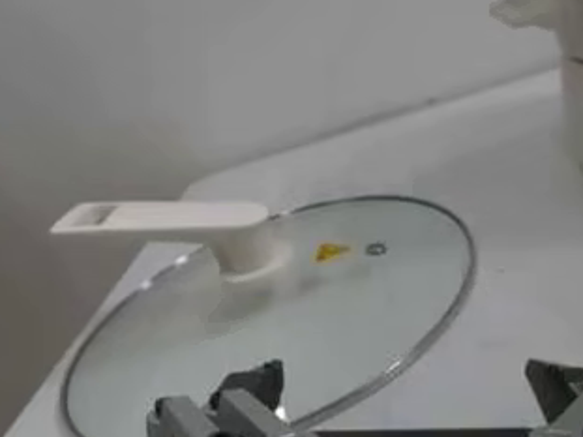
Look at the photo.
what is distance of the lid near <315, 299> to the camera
0.409 metres
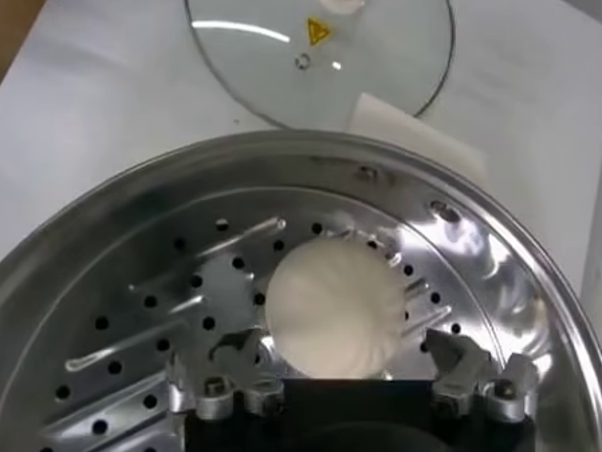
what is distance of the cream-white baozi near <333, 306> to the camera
0.224 metres
